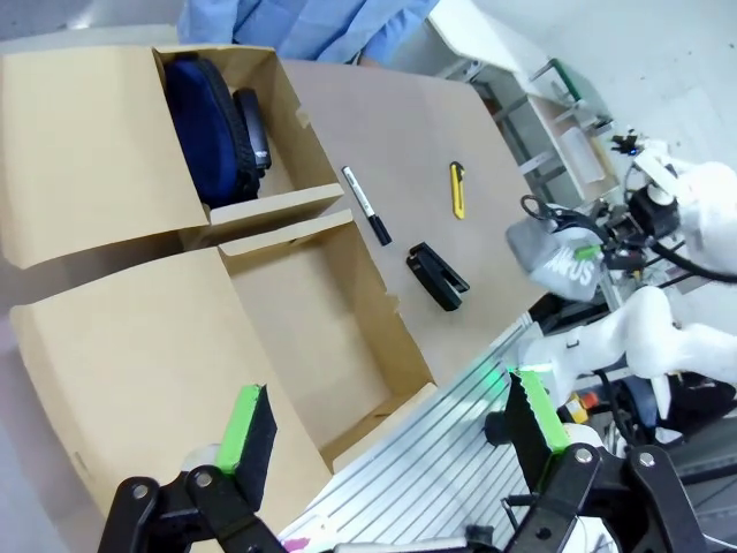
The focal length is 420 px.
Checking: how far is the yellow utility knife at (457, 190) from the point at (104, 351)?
71.0 cm
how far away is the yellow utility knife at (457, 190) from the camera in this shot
81.6 cm
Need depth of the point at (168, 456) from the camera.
26.1 cm
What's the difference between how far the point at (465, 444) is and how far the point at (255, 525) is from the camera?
73.2 cm
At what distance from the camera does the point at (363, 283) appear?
52.0 cm
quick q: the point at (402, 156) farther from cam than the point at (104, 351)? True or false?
True
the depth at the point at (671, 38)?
201.0 cm
